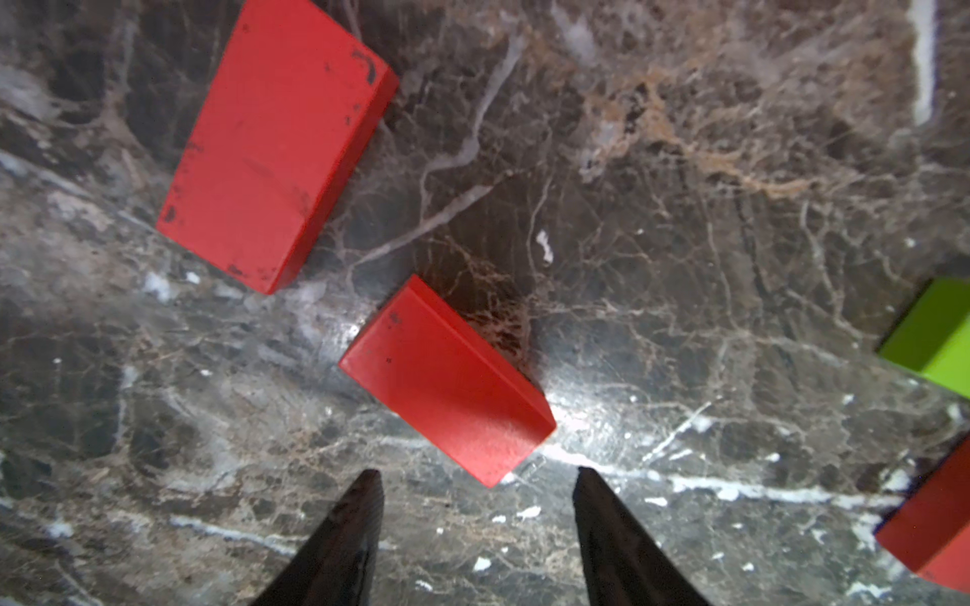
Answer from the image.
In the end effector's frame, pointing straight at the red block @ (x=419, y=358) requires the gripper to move up.
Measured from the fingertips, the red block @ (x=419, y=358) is 3.8 cm away.
